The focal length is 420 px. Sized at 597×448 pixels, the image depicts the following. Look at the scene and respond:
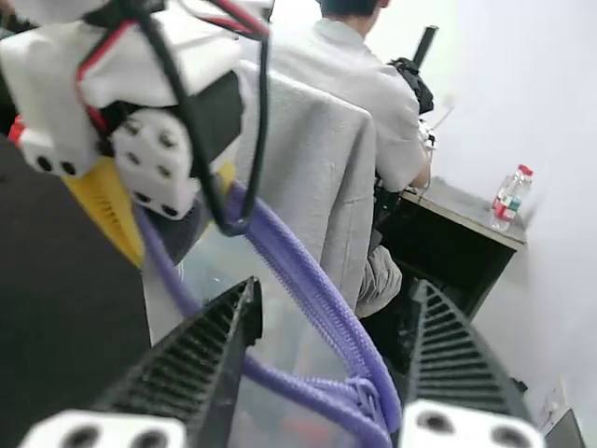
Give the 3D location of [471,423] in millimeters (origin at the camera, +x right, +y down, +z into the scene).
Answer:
(29, 34, 72)

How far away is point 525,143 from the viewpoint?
1653 millimetres

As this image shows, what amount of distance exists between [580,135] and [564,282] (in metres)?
0.550

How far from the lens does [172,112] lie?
13.6 centimetres

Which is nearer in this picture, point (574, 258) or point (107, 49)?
point (107, 49)

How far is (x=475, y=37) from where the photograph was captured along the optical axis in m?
1.662

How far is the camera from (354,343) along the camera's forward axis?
0.155 meters

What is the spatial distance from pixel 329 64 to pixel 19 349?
28.75 inches

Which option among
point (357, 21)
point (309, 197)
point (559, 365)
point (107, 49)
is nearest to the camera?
point (107, 49)

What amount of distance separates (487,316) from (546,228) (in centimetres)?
40.1

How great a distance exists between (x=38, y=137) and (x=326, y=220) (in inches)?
20.48

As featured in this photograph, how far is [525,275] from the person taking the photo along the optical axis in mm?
1568

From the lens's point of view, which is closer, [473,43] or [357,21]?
[357,21]

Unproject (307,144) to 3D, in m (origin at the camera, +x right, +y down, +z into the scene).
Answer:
(0.003, -0.121, 0.636)

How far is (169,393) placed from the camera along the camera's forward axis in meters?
0.086

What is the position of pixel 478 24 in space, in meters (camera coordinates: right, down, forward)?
(0.678, -0.778, 1.645)

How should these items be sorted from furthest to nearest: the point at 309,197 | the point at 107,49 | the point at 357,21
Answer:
the point at 357,21, the point at 309,197, the point at 107,49

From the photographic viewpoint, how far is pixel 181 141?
0.138 m

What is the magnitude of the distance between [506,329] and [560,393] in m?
0.397

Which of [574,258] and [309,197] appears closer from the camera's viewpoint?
[309,197]

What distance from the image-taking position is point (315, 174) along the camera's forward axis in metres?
0.636

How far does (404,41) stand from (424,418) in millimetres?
1934

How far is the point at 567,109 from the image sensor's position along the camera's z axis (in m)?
1.568
